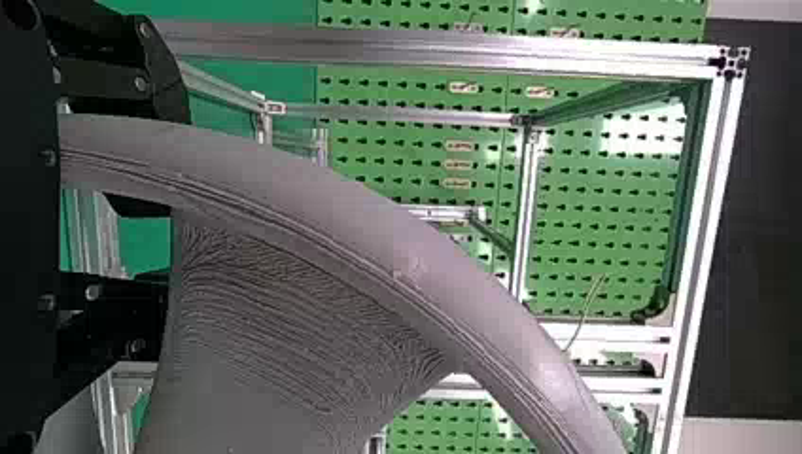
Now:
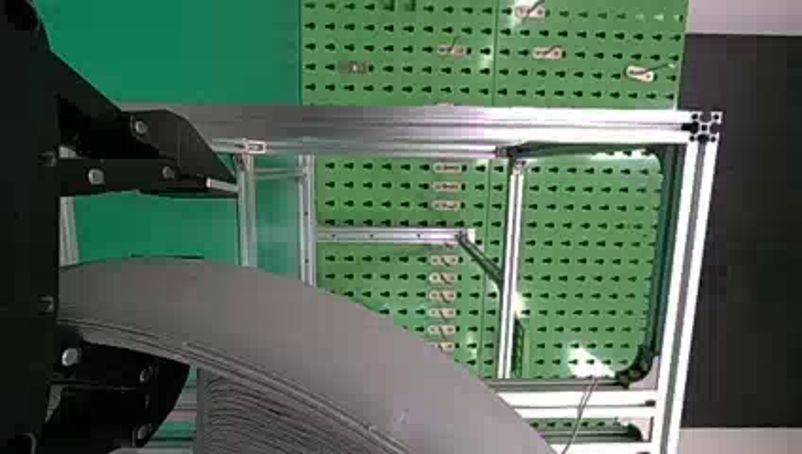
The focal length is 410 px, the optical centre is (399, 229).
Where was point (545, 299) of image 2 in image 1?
[555, 264]
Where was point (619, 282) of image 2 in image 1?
[631, 250]
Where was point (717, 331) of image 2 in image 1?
[726, 303]
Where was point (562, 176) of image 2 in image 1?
[578, 140]
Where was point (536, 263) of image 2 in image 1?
[548, 228]
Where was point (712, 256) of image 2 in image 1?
[725, 226]
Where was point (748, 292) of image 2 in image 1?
[760, 264]
